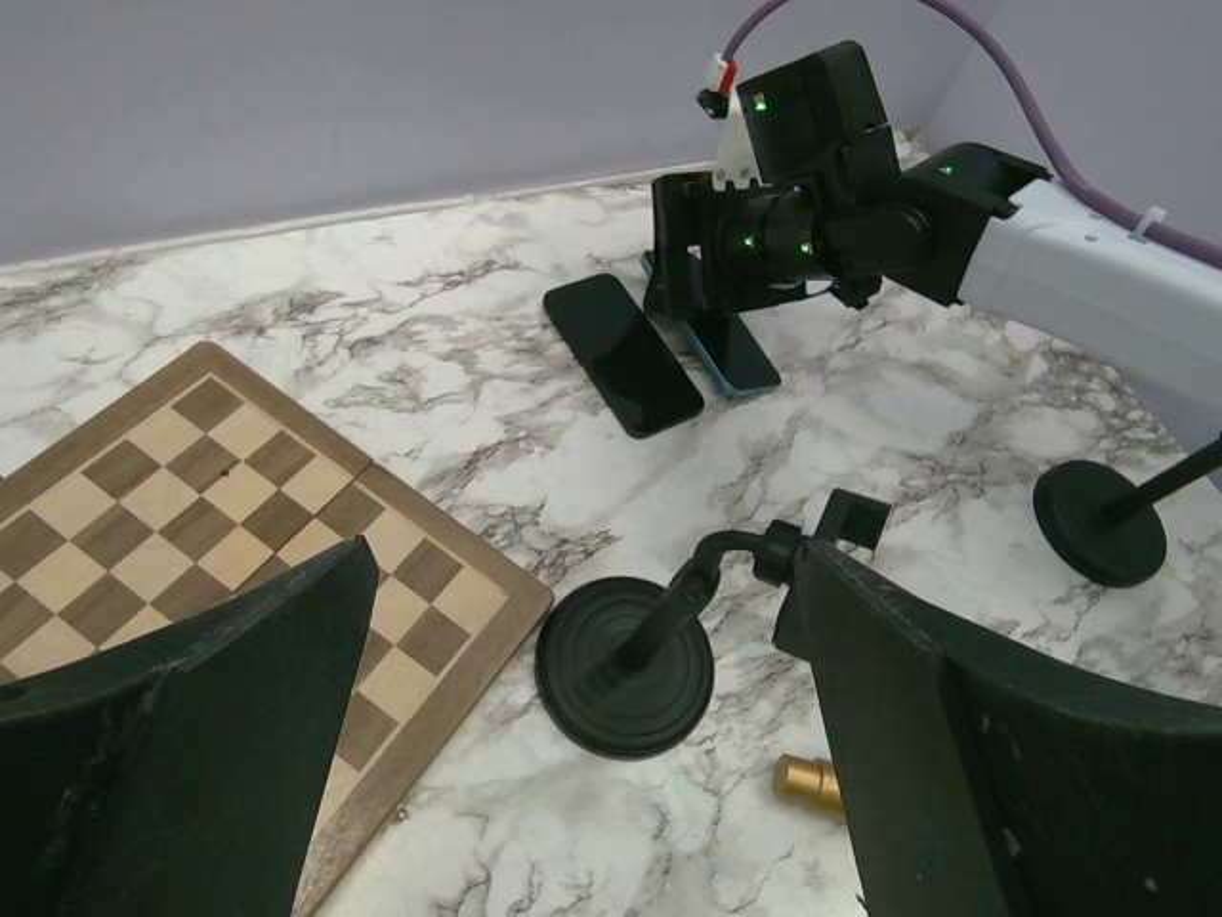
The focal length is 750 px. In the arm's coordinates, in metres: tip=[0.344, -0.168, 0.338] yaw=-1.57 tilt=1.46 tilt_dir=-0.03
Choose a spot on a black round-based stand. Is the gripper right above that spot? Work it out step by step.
Black round-based stand: at (617, 711)
Where the gripper would land: (470, 810)
Error right in the image ≈ 0.079 m
Error up in the image ≈ 0.054 m
Image right, in the arm's axes = (cos(yaw), sin(yaw)) = (cos(-1.57), sin(-1.57)) = (0.001, -1.000)
Image up, in the arm's axes = (-sin(yaw), cos(yaw)) = (1.000, 0.001)
Move = error right × image right + error up × image up = 0.079 × (0.001, -1.000) + 0.054 × (1.000, 0.001) = (0.054, -0.079) m
New position = tip + move = (0.344, -0.168) + (0.054, -0.079) = (0.398, -0.247) m
Distance to move = √(0.054² + (-0.079)²) = 0.096 m
Lined up (within 0.02 m)? 0.096 ≥ 0.02, so no
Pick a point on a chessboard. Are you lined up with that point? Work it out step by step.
Chessboard: at (205, 482)
Where the gripper would land: (470, 810)
Error right in the image ≈ -0.176 m
Error up in the image ≈ 0.167 m
Image right, in the arm's axes = (cos(yaw), sin(yaw)) = (cos(-1.57), sin(-1.57)) = (0.001, -1.000)
Image up, in the arm's axes = (-sin(yaw), cos(yaw)) = (1.000, 0.001)
Move = error right × image right + error up × image up = -0.176 × (0.001, -1.000) + 0.167 × (1.000, 0.001) = (0.167, 0.176) m
New position = tip + move = (0.344, -0.168) + (0.167, 0.176) = (0.511, 0.008) m
Distance to move = √(0.167² + 0.176²) = 0.243 m
Lined up (within 0.02 m)? 0.243 ≥ 0.02, so no
